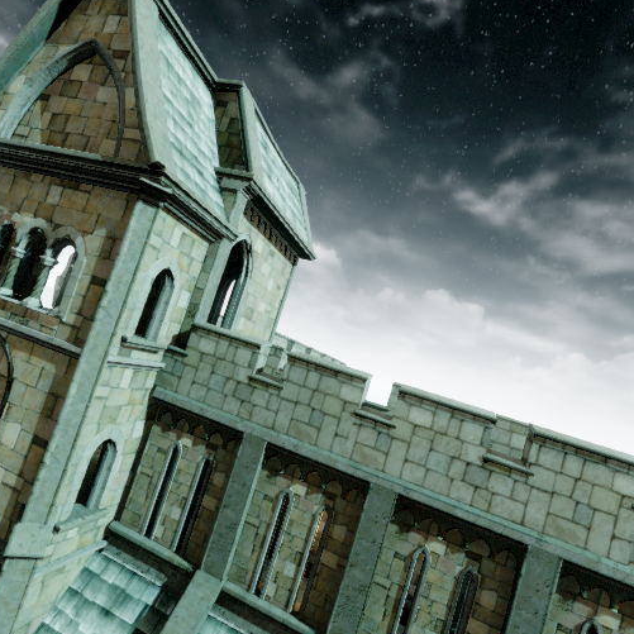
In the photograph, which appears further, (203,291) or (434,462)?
(203,291)

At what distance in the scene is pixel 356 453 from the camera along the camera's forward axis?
903 centimetres

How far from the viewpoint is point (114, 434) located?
32.0 feet

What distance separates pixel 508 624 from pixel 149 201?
36.8ft

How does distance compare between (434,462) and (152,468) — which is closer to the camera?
(434,462)

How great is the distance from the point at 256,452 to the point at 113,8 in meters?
11.3

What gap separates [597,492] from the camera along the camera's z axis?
25.5 ft

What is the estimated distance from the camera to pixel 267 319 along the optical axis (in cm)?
1653

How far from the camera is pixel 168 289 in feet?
34.1

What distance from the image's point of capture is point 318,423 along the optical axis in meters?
9.37

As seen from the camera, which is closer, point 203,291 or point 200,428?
point 200,428

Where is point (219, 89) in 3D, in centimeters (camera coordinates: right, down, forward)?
(-299, -693, 1255)

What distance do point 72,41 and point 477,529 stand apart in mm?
14677

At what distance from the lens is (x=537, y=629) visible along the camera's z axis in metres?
7.55

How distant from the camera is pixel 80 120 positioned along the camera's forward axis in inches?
391

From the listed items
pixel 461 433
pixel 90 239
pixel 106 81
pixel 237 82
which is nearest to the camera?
pixel 461 433

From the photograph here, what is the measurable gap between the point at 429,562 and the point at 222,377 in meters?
6.26

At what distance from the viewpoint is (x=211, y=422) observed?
1017 centimetres

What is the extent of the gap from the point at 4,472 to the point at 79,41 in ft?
33.8

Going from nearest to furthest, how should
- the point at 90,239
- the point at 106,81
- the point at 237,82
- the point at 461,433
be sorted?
the point at 461,433, the point at 90,239, the point at 106,81, the point at 237,82

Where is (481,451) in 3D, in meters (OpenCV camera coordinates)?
(3.42, 2.82, 8.42)

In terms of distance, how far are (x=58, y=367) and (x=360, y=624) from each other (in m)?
8.46

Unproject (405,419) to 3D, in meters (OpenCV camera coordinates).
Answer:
(1.95, 2.28, 8.91)
